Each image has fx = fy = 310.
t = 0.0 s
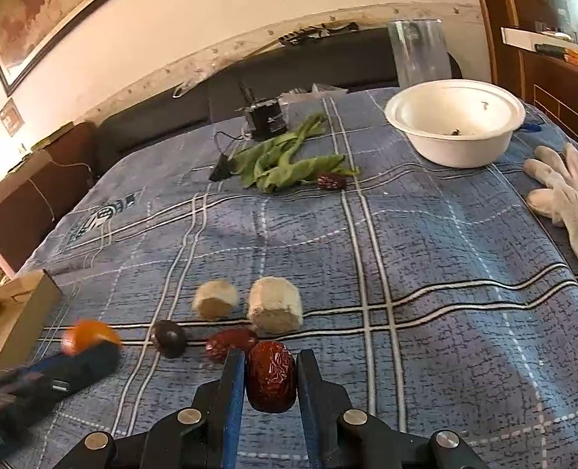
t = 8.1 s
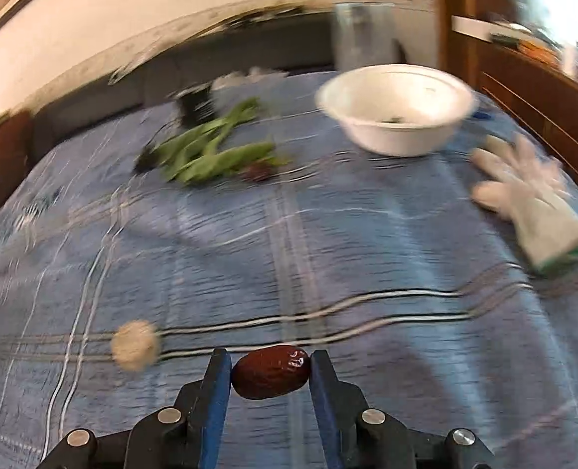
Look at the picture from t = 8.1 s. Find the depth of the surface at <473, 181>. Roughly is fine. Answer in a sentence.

Seen from the camera, the surface at <473, 181> lies at a depth of 225 mm.

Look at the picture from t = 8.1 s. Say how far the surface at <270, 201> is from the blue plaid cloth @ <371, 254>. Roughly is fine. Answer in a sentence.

The straight-line distance between the surface at <270, 201> and the blue plaid cloth @ <371, 254> is 92 mm.

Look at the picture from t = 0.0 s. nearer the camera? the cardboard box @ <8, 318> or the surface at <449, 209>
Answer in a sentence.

For the cardboard box @ <8, 318> versus the surface at <449, 209>, closer to the camera is the surface at <449, 209>.

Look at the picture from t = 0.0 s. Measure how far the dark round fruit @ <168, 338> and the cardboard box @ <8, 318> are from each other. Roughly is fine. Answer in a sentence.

The segment joining the dark round fruit @ <168, 338> and the cardboard box @ <8, 318> has a length of 328 mm.

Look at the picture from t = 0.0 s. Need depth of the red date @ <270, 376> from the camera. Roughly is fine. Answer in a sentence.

From the lens, the red date @ <270, 376> is about 102 mm away.

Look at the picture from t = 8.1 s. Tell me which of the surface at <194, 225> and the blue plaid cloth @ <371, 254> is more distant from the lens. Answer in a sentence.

Of the surface at <194, 225> and the blue plaid cloth @ <371, 254>, the camera is farther from the surface at <194, 225>.

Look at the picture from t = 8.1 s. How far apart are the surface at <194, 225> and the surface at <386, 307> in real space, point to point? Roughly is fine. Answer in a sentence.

From the surface at <194, 225> to the surface at <386, 307> it is 152 mm.

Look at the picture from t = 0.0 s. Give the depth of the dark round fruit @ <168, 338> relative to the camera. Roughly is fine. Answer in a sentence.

Along the camera's viewing axis, the dark round fruit @ <168, 338> is 175 mm out.

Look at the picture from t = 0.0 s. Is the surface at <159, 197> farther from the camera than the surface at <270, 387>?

yes

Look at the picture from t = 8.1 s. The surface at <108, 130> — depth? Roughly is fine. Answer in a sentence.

The surface at <108, 130> sits 524 mm from the camera.

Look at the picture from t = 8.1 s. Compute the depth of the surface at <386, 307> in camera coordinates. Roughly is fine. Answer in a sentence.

The estimated depth of the surface at <386, 307> from the camera is 153 mm.

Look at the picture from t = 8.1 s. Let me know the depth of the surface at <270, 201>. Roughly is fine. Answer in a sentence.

As far as I can tell, the surface at <270, 201> is 235 mm from the camera.

